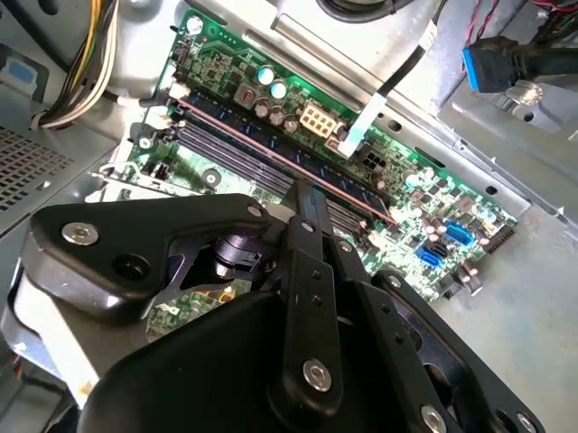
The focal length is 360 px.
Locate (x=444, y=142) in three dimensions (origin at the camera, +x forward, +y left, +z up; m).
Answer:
(0.229, -0.101, 0.047)

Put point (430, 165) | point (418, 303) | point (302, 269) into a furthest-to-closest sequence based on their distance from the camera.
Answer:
point (430, 165)
point (418, 303)
point (302, 269)

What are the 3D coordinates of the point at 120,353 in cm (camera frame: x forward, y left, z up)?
(6.3, 3.0, -2.5)

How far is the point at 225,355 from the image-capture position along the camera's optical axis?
66mm

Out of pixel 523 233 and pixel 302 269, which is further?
pixel 523 233

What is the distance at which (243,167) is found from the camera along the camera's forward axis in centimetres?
21.7

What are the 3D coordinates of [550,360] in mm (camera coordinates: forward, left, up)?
(194, -144, -79)

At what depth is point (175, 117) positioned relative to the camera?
198 mm

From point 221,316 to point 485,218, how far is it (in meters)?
0.21

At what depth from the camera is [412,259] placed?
0.26 meters

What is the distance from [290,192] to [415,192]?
111mm

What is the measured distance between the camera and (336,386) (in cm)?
6.2

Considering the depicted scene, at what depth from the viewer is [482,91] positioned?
16.8 centimetres

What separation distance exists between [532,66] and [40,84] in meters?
0.25

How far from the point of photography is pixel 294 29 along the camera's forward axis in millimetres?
196

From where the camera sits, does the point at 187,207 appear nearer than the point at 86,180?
Yes

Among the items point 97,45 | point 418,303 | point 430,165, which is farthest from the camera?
point 430,165

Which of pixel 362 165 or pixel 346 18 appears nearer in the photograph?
pixel 346 18

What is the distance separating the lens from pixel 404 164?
0.22 m

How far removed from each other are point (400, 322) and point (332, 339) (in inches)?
0.97

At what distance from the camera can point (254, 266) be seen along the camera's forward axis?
0.365 ft

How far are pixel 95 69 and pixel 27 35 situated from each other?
4.1cm

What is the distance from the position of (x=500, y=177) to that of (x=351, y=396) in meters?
0.22
